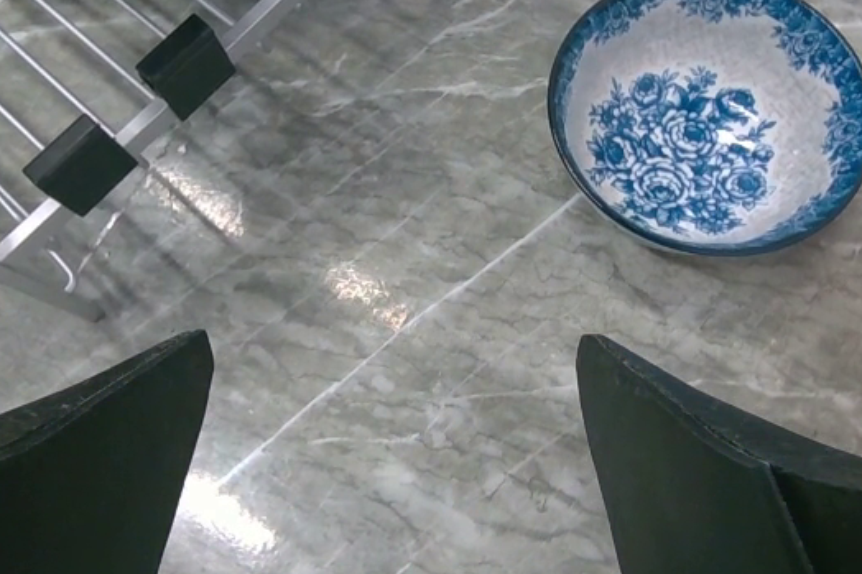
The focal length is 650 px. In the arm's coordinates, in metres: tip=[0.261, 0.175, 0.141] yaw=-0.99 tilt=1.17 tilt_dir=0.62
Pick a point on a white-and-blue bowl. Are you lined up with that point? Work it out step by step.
White-and-blue bowl: pixel (713, 104)
Spot straight below the gripper: (432, 402)
Error right in the picture ≈ 0.126 m
Error up in the picture ≈ 0.128 m
Picture right, in the arm's axes = (cos(yaw), sin(yaw)) = (cos(-0.99), sin(-0.99)) = (0.549, -0.836)
Picture up, in the arm's axes = (-sin(yaw), cos(yaw)) = (0.836, 0.549)
Move = error right × picture right + error up × picture up = 0.126 × (0.549, -0.836) + 0.128 × (0.836, 0.549) = (0.176, -0.035) m
New position = tip + move = (0.261, 0.175) + (0.176, -0.035) = (0.437, 0.140) m
Distance to move = √(0.176² + (-0.035)²) = 0.179 m
Lined up (within 0.02 m)? 0.179 ≥ 0.02, so no
